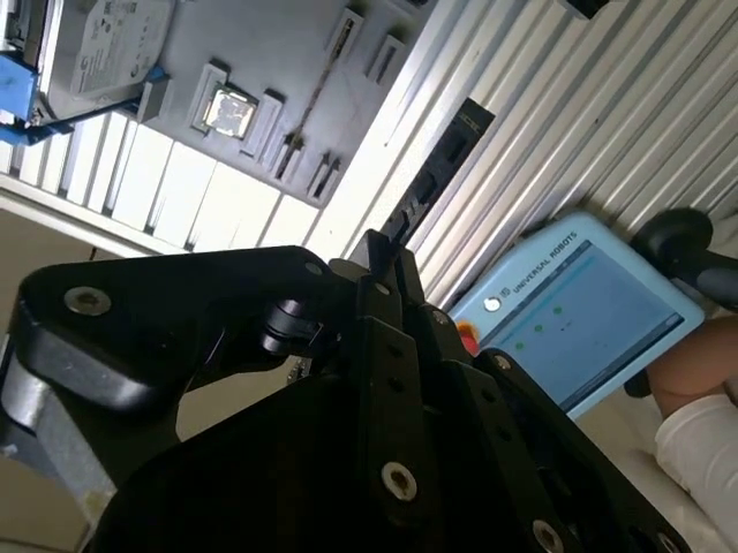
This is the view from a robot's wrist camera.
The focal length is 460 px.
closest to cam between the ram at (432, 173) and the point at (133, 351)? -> the point at (133, 351)
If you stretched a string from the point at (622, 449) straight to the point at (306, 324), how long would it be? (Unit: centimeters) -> 109.8 centimeters
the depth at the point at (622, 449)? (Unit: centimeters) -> 97.6 centimeters
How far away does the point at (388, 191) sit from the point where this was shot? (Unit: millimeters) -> 429 millimeters
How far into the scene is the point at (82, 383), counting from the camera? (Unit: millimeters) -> 66 millimeters
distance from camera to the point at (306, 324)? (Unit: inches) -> 4.3 inches
